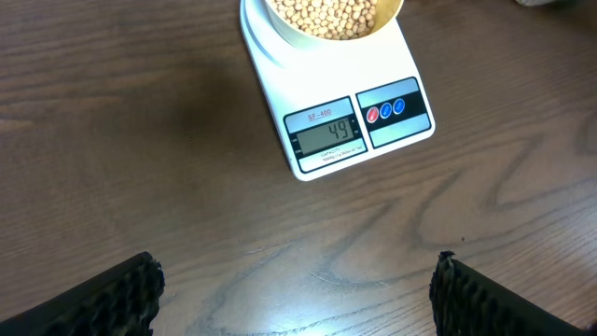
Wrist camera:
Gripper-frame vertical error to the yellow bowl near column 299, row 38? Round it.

Go 0.06m up.

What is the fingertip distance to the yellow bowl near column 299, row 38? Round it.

That's about 0.19m.

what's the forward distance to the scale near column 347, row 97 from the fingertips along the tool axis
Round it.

Approx. 0.21m.

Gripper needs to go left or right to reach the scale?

Should be right.

